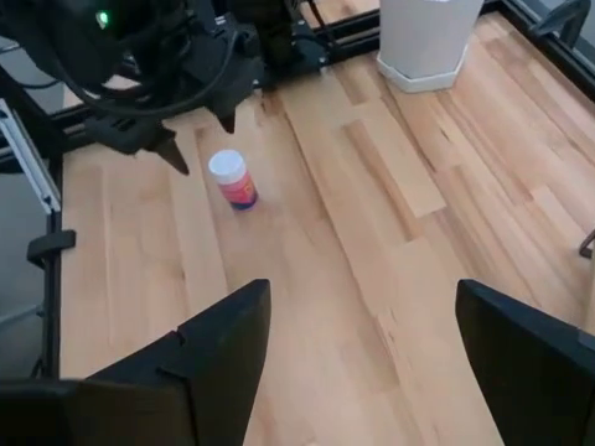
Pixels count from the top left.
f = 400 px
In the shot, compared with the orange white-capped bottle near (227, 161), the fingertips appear lower.
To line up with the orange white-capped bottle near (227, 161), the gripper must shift left.
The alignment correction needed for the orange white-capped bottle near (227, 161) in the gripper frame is 12.7 cm to the left and 3.4 cm down.
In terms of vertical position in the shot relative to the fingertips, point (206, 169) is further up.
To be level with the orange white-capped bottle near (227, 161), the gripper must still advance 35.3 cm.
